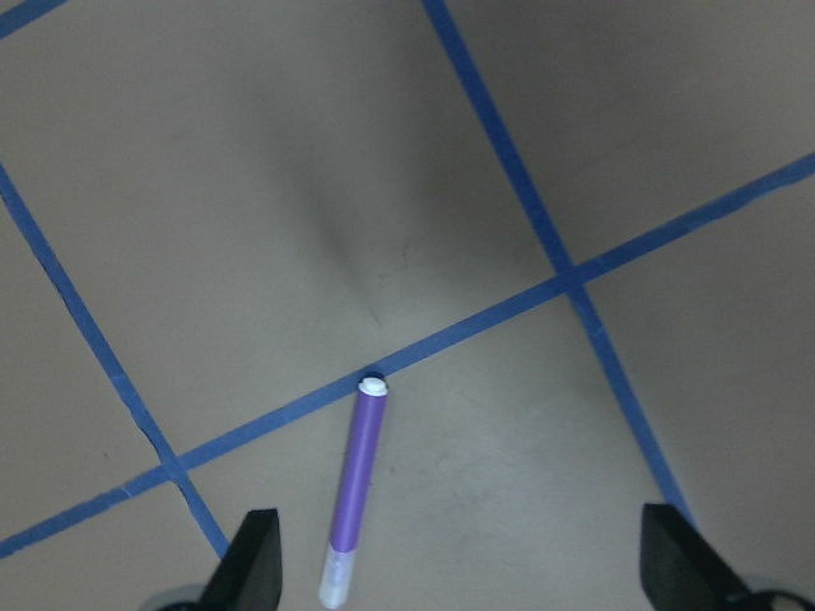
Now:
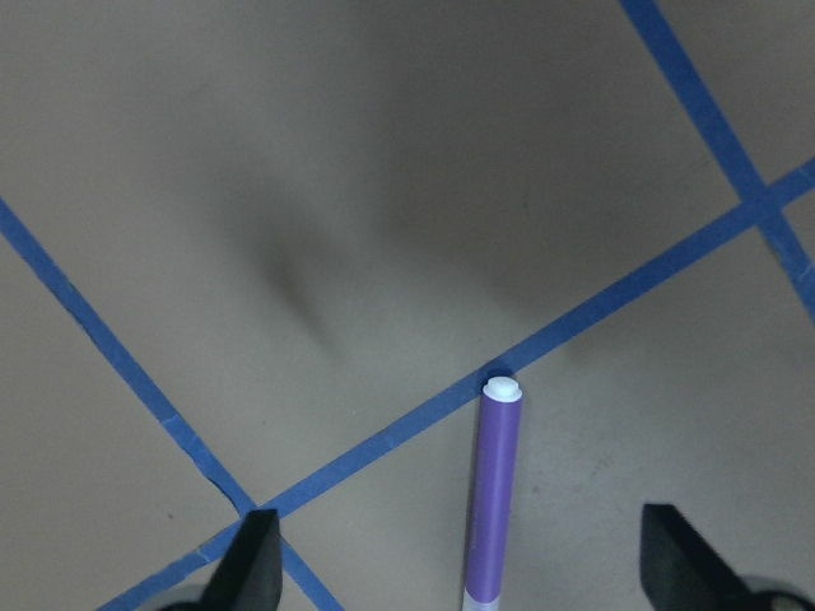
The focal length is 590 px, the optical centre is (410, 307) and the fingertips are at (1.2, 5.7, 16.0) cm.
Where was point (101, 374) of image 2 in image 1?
[69, 334]
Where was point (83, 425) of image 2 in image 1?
[47, 373]
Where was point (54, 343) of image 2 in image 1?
[36, 304]
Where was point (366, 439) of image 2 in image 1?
[267, 413]
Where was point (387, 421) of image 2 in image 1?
[285, 401]
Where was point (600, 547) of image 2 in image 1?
[437, 522]
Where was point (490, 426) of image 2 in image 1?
[360, 413]
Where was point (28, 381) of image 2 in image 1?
[10, 331]
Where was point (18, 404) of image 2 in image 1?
out of view
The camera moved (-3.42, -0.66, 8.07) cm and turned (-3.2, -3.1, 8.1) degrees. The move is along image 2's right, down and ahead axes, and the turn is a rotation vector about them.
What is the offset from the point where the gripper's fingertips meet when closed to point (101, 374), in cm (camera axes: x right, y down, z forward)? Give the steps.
Same point in image 1: (69, 334)
Lens distortion: small
With the camera's turn undone = (69, 334) rotated by (3.2, 3.1, -8.1) degrees = (116, 345)
Shift in y = 345 - 374 = -29 px
Pixels from centre = 345 - 307 = 38 px
Depth = (focal length · move down - pixels from centre · move ahead) / shift = (590 · (-0.66) - 38 · 8.07) / (-29) = (-389.4 - 306.66) / (-29) = -696.06 / (-29) = 24.0 cm
Right of the camera = (x - centre x) · depth / focal length = (101 - 410) · 24.0 / 590 = -12.6 cm
Down from the camera = (y - centre y) · depth / focal length = (374 - 307) · 24.0 / 590 = 2.7 cm
From the fingertips = (right, down, depth) - fingertips = (-12.6, 2.7, 24.0) - (1.2, 5.7, 16.0) = (-13.8, -3.0, 8.0) cm
Would closing now pinch that exact spot? no
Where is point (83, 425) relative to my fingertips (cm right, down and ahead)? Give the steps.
Same point in image 1: (47, 373)
Lens distortion: small
With the camera's turn undone = (47, 373) rotated by (3.2, 3.1, -8.1) degrees = (102, 385)
Shift in y = 385 - 425 = -40 px
Pixels from centre = 385 - 307 = 78 px
Depth = (focal length · move down - pixels from centre · move ahead) / shift = (590 · (-0.66) - 78 · 8.07) / (-40) = (-389.4 - 629.46) / (-40) = -1018.86 / (-40) = 25.5 cm
Right of the camera = (x - centre x) · depth / focal length = (83 - 410) · 25.5 / 590 = -14.1 cm
Down from the camera = (y - centre y) · depth / focal length = (425 - 307) · 25.5 / 590 = 5.1 cm
From the fingertips = (right, down, depth) - fingertips = (-14.1, 5.1, 25.5) - (1.2, 5.7, 16.0) = (-15.3, -0.6, 9.5) cm
Would closing now pinch that exact spot? no
